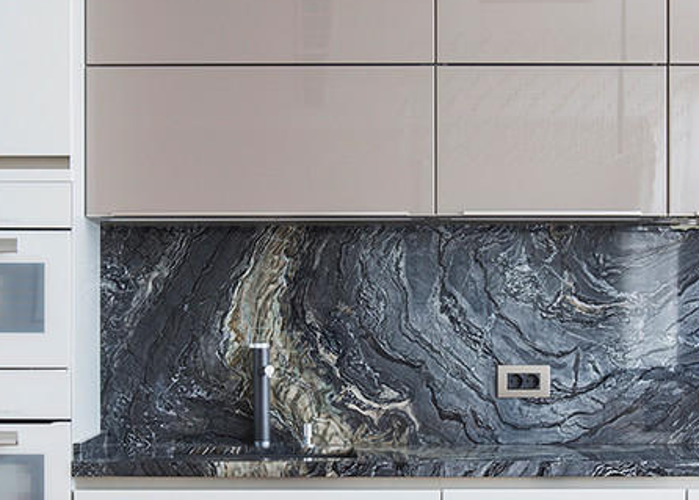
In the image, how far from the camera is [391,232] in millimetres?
3066

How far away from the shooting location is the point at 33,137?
257cm

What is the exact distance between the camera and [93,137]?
2.71m

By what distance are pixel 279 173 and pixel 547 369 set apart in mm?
935

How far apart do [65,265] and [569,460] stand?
48.5 inches

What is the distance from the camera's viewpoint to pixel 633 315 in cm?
302

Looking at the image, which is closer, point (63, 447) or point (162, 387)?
point (63, 447)

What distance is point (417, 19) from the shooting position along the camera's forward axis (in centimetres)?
271

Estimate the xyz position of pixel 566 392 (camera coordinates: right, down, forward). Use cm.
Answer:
(60, 39, 302)

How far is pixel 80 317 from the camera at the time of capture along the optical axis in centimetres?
269

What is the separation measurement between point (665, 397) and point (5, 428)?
1.72 metres

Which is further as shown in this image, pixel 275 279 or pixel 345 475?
pixel 275 279

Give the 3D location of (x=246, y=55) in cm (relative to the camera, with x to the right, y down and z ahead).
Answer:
(-25, -47, 271)

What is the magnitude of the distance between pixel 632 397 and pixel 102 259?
59.3 inches

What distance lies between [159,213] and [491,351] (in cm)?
98

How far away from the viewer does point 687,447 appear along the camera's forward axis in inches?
115

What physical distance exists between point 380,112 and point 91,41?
712 millimetres

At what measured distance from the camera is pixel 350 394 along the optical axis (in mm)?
3032

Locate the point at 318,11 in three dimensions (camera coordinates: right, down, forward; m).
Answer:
(-0.07, -0.57, 2.72)

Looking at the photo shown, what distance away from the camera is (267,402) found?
2.94 meters
